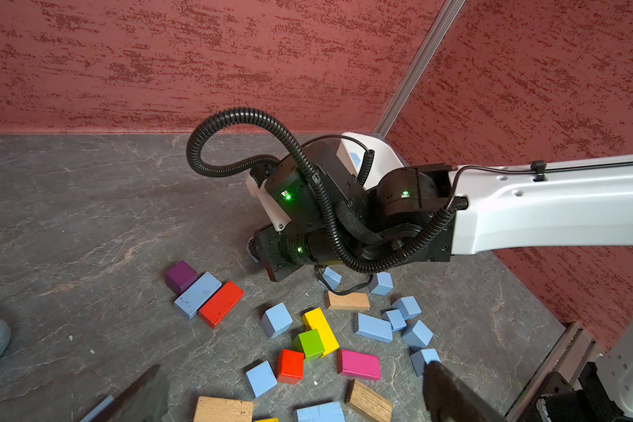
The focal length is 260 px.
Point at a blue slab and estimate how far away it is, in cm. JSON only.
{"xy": [371, 327], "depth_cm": 41.3}
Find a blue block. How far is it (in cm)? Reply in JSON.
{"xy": [320, 420], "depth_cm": 31.1}
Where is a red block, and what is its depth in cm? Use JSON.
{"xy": [225, 299], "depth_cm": 36.5}
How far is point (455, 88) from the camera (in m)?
0.737
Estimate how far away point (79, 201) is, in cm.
40.0
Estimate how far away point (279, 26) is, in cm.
52.9
